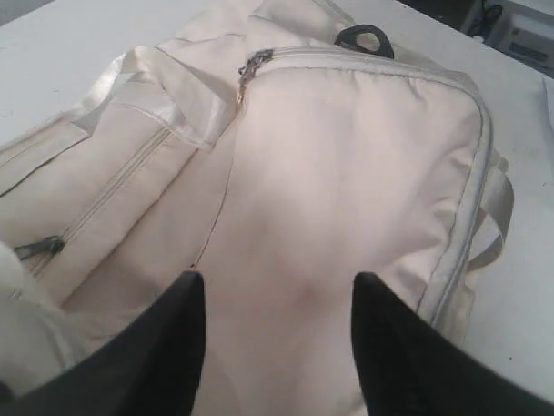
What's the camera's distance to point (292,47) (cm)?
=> Roughly 31 cm.
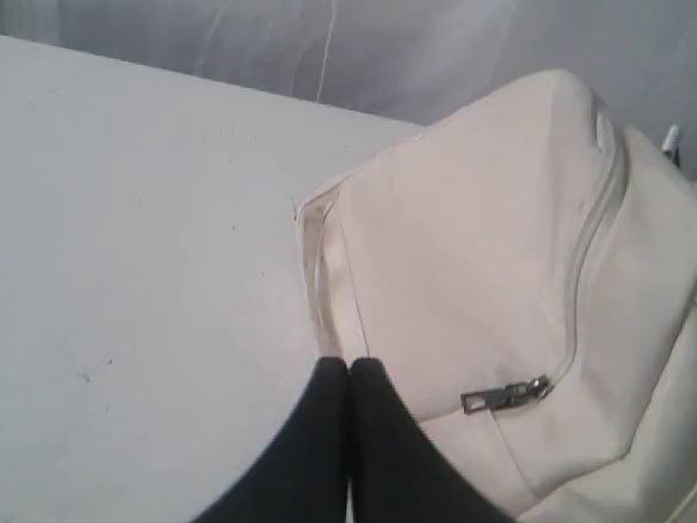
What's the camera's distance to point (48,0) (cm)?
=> Roughly 63 cm.
